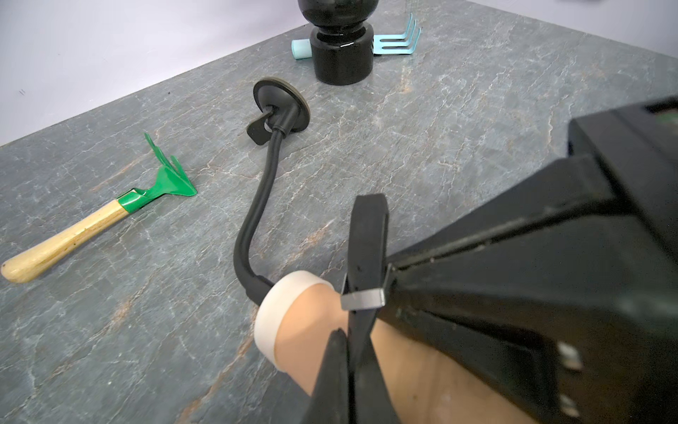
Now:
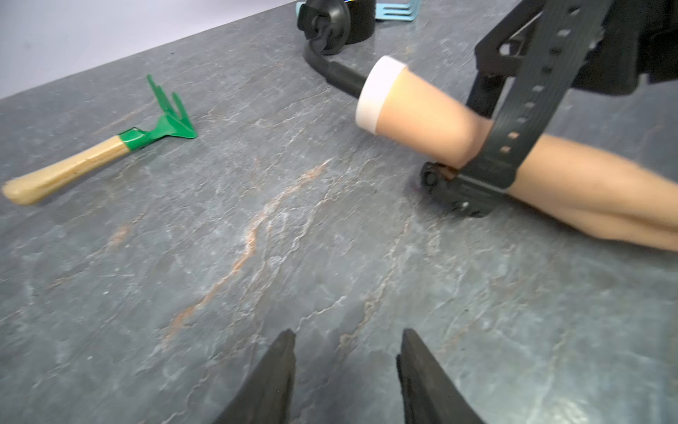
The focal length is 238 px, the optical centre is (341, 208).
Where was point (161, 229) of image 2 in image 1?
[163, 305]
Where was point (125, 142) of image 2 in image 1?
[123, 205]
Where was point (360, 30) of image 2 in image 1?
[358, 71]
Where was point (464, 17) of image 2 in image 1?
[462, 49]
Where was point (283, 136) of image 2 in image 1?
[284, 192]
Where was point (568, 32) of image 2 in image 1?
moved
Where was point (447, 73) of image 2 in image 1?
[447, 117]
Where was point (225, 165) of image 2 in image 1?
[226, 227]
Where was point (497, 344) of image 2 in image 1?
out of view
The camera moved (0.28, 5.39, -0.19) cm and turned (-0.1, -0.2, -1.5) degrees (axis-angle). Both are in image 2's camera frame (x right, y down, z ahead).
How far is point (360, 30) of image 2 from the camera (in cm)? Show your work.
Match in image 1: (358, 71)
Lens distortion: small, but non-square pixels can throw off triangulation
Depth by eye ≈ 34.4 cm
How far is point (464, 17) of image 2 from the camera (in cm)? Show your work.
Match in image 1: (462, 49)
Lens distortion: small, but non-square pixels can throw off triangulation
Depth by eye ≈ 38.3 cm
